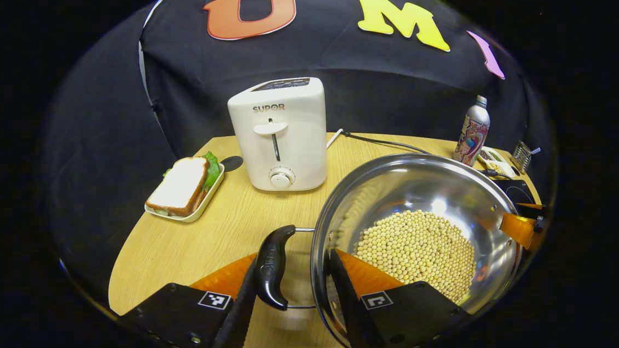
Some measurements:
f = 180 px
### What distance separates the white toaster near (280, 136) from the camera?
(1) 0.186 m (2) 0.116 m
1

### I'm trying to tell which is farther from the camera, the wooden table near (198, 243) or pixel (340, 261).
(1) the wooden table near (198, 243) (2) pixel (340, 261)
1

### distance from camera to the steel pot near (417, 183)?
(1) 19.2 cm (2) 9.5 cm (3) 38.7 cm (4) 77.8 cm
1

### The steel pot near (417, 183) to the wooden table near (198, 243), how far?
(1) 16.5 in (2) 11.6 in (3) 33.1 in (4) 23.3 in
2

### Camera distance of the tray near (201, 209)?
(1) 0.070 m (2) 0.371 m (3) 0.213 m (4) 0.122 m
3

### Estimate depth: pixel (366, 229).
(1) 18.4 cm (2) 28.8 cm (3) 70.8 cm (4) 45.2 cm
1

